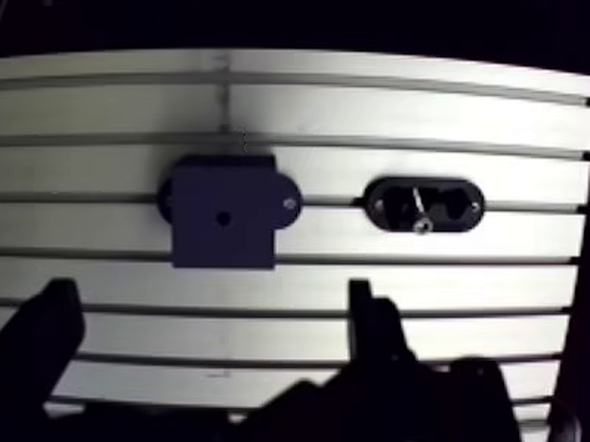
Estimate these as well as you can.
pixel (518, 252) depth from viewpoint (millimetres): 486
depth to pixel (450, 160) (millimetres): 467
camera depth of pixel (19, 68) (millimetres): 436
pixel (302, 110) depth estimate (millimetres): 454
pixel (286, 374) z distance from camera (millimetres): 505
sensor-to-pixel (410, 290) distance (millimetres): 490
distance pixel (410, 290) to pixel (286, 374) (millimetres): 136
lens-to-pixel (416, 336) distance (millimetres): 500
